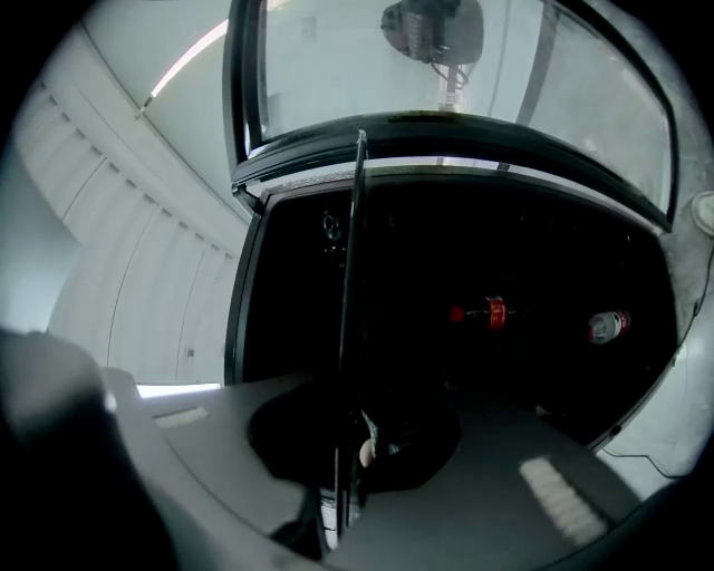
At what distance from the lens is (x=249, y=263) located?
17.0cm

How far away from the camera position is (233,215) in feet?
5.381

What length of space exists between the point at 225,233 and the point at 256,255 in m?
2.152

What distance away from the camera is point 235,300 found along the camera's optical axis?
0.154m

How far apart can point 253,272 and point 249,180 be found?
11.0cm

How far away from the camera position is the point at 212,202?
4.408ft

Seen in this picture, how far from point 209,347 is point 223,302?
59.5 centimetres

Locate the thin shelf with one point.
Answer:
[354,278]

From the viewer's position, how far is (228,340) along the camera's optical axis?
140 millimetres

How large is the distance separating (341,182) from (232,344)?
21.7 cm

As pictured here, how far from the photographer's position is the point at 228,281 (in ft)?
6.341

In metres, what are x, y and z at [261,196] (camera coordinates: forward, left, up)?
(0.203, 0.139, 0.120)

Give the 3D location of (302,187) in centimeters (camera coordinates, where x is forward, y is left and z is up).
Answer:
(19.7, 7.5, 12.3)

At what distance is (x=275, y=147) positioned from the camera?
148 mm

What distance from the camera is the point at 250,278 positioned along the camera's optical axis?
0.539 ft
